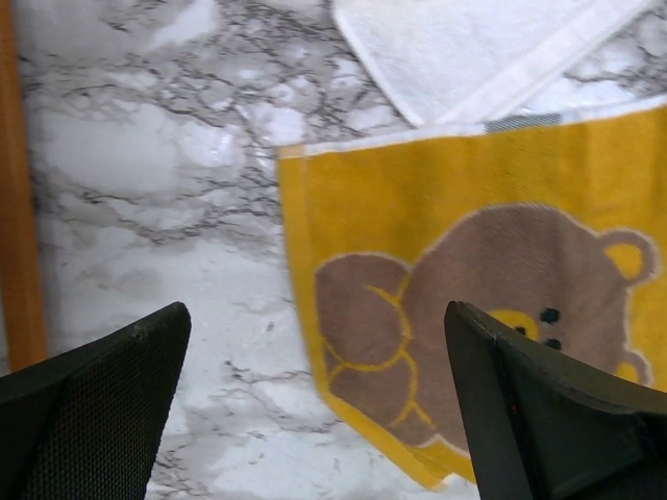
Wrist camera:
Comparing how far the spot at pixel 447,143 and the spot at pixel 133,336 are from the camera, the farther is the spot at pixel 447,143.
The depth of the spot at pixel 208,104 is 25.0 cm.
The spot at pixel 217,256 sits 26.6 cm from the camera.
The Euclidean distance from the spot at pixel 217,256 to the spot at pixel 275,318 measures 5.0 cm.
